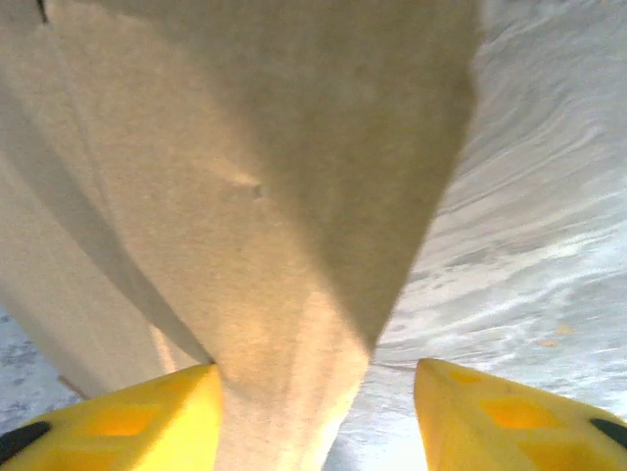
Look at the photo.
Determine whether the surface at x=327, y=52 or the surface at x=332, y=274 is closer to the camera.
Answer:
The surface at x=327, y=52 and the surface at x=332, y=274 differ in depth, and the closer of them is the surface at x=327, y=52.
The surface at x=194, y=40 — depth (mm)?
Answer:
The estimated depth of the surface at x=194, y=40 from the camera is 88mm.
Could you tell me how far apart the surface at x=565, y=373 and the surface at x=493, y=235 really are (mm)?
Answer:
Going straight from the surface at x=565, y=373 to the surface at x=493, y=235 covers 53mm.
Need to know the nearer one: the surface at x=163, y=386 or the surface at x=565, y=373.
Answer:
Looking at the surface at x=163, y=386 and the surface at x=565, y=373, the camera sits closer to the surface at x=163, y=386.
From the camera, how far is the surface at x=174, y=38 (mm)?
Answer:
The distance between the camera and the surface at x=174, y=38 comes out to 88mm.
